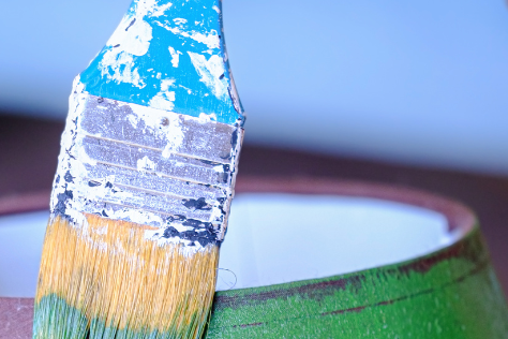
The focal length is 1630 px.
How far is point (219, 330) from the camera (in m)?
0.42
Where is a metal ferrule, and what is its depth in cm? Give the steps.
Pixel: (147, 167)
Edges: (61, 145), (233, 191)
Span in pixels = √((233 - 61)² + (191 - 145)²) = 178 px
True span ≈ 4.5 cm
Depth = focal length × true span / span in pixels = 1630 × 4.5 / 178 = 41.2 cm
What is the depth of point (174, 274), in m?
0.41
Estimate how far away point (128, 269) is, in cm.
41.2
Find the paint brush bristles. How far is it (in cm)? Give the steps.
Pixel: (122, 301)
Edges: (42, 271), (202, 328)
Span in pixels = √((202 - 42)² + (328 - 271)²) = 170 px
True span ≈ 4.3 cm
Depth = focal length × true span / span in pixels = 1630 × 4.3 / 170 = 41.2 cm
